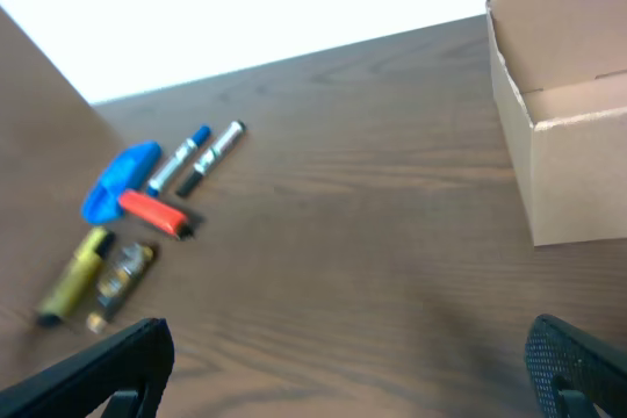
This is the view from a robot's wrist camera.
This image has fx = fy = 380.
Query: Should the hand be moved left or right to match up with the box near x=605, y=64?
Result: Going by the photo, right.
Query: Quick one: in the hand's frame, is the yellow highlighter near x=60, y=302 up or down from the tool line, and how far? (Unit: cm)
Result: You'd move 17.3cm down.
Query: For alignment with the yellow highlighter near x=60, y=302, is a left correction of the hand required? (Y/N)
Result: Y
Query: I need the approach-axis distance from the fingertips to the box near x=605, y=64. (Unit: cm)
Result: About 28.8cm, forward only.
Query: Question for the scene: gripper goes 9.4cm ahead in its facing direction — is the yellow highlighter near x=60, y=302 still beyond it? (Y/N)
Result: Y
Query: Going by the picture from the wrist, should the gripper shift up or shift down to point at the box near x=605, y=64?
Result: Needs to go up.
